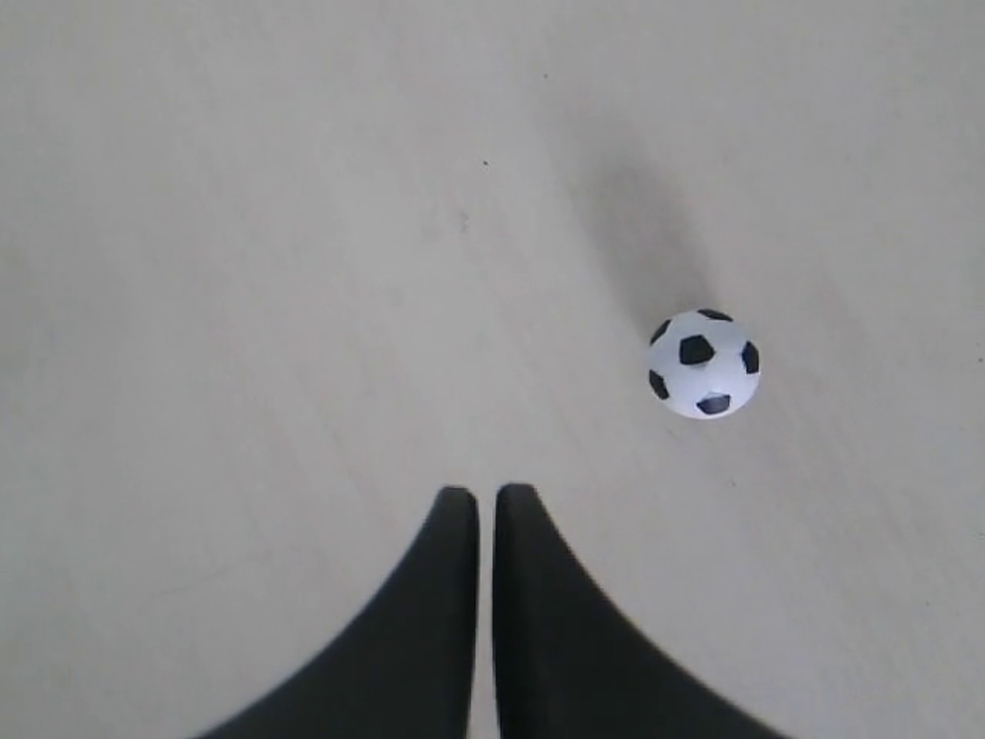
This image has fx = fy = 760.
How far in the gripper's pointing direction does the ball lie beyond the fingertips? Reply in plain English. Approx. 10.7 cm.
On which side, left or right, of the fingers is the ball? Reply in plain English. From what I can see, right.
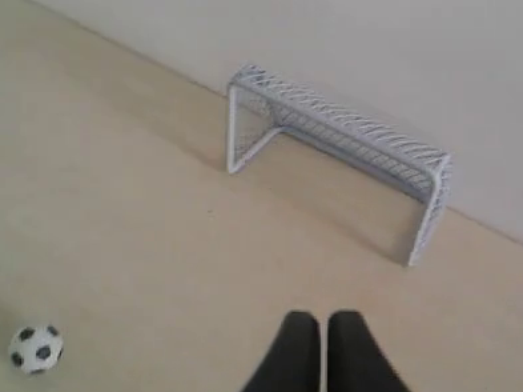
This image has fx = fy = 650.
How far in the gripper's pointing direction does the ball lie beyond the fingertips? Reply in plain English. Approx. 28.5 cm.
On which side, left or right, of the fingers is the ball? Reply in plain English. From what I can see, left.
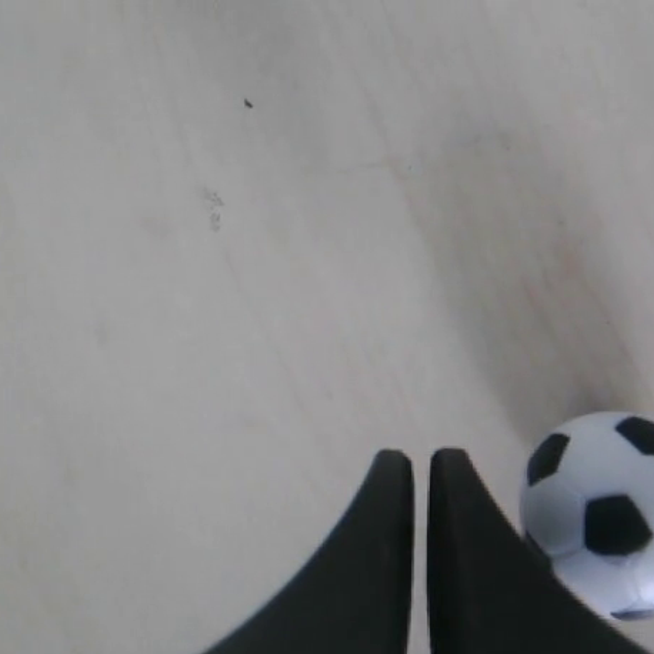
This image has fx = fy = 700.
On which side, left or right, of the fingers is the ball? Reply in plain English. From what I can see, right.
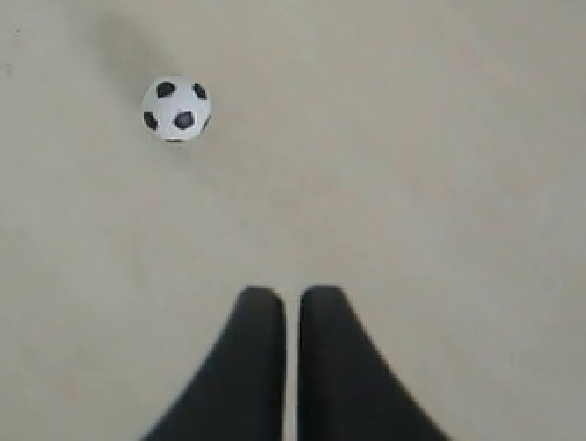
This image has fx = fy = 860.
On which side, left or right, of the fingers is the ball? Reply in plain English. From what I can see, left.
